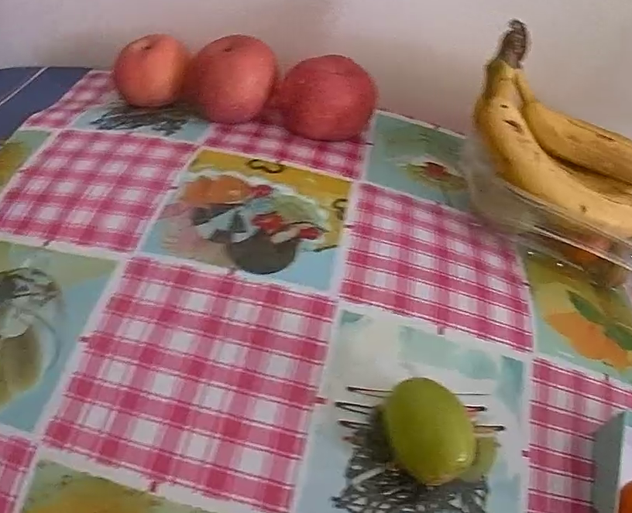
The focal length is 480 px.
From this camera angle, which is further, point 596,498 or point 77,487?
point 596,498

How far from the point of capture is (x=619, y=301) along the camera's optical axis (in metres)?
0.328

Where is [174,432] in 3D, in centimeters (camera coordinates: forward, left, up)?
(20.3, 6.6, -8.1)

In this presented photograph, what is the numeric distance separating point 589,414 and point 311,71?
1.016 ft

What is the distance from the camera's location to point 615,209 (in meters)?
0.301

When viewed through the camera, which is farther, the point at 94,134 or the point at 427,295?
the point at 94,134

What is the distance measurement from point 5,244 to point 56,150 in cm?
10.4

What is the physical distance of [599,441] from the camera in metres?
0.231

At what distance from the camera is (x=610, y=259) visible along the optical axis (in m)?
0.302

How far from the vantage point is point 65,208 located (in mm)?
292

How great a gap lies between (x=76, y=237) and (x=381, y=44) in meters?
0.313

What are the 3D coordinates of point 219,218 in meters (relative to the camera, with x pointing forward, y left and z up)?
(0.300, 0.060, 0.025)

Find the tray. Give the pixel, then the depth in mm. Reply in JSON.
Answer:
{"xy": [607, 507], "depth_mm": 188}

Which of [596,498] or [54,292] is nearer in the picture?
[596,498]

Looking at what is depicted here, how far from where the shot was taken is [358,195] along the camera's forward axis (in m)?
0.341

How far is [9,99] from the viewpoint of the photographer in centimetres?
40.6

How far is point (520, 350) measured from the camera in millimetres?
267

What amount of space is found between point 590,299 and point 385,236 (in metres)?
0.166
